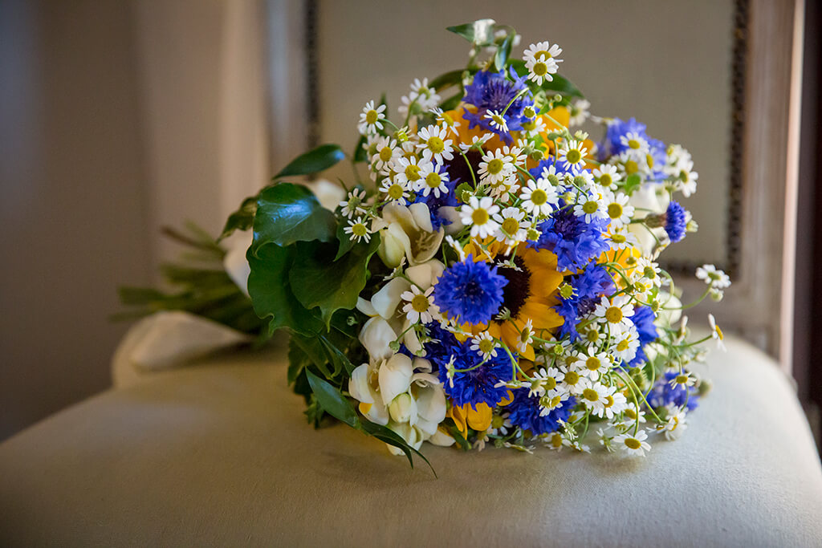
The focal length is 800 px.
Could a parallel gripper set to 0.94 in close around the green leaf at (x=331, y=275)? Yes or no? No.
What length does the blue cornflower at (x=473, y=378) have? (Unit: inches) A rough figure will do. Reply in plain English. It comes to about 2 in.
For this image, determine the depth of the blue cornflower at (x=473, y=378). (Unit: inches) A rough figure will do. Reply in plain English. 19 in or so.
